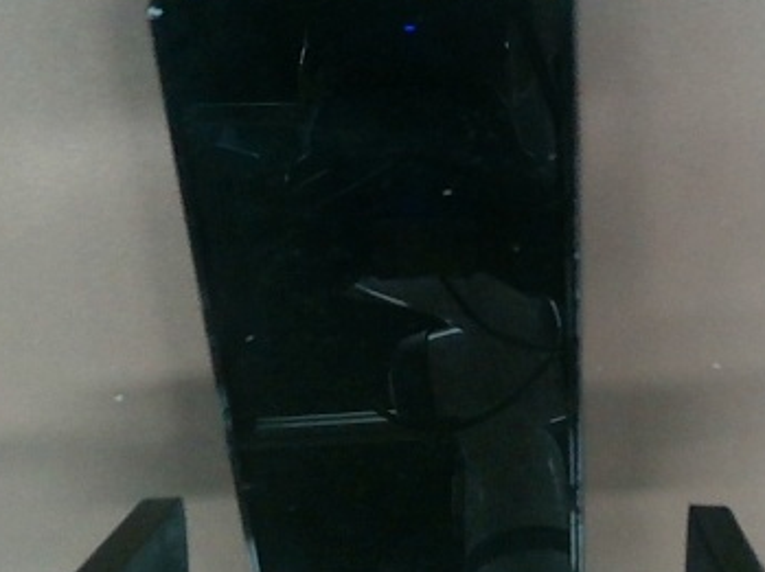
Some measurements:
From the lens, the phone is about 6 inches away.
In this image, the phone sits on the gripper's left.
